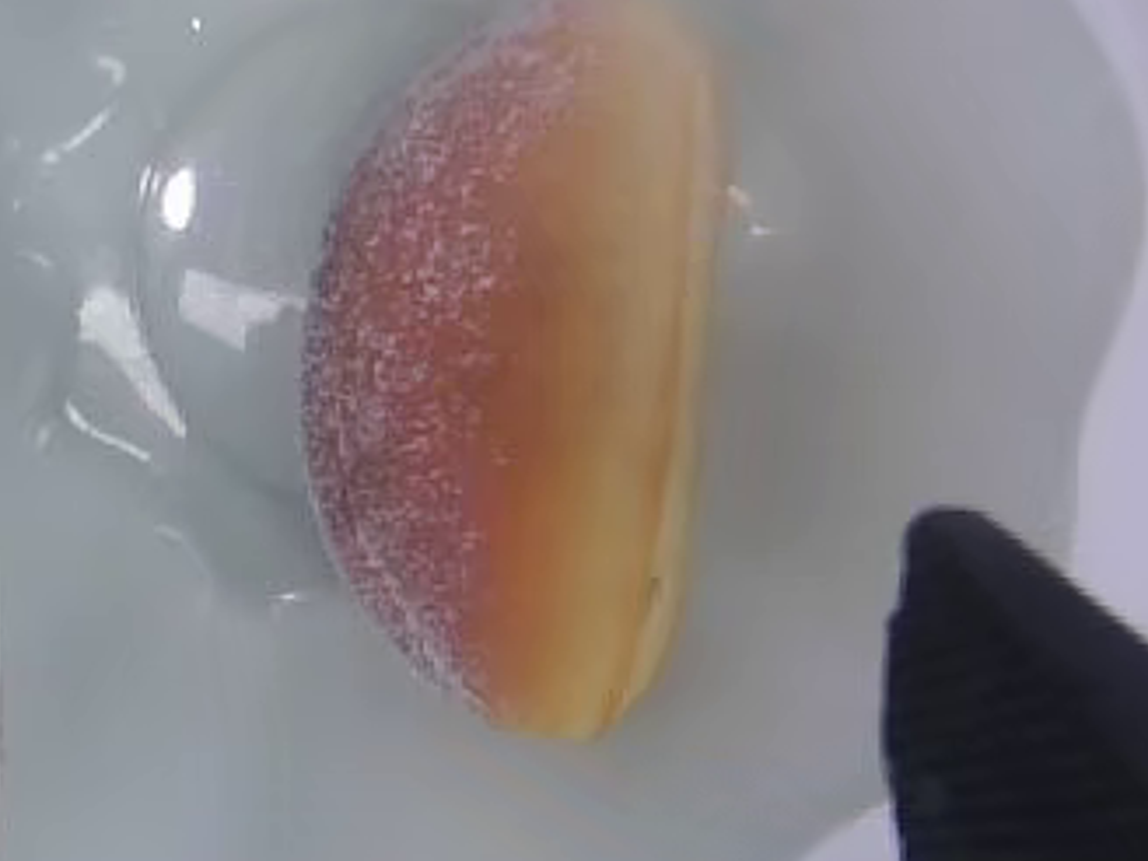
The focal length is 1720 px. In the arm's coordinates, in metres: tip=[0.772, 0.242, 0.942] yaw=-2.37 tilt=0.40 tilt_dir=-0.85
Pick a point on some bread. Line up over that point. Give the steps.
Bread: pixel (512, 292)
Spot straight below the gripper: (413, 438)
Error right in the picture ≈ 0.014 m
Error up in the picture ≈ 0.020 m
Picture right, in the arm's axes = (cos(yaw), sin(yaw)) = (cos(-2.37), sin(-2.37)) = (-0.717, -0.697)
Picture up, in the arm's axes = (-sin(yaw), cos(yaw)) = (0.697, -0.717)
Move = error right * picture right + error up * picture up = 0.014 * (-0.717, -0.697) + 0.020 * (0.697, -0.717) = (0.004, -0.024) m
New position = tip + move = (0.772, 0.242) + (0.004, -0.024) = (0.776, 0.218) m
Length of the move = sqrt(0.004^2 + (-0.024)^2) = 0.024 m
Lined up before moving (within 0.02 m)? 0.024 >= 0.02, so no
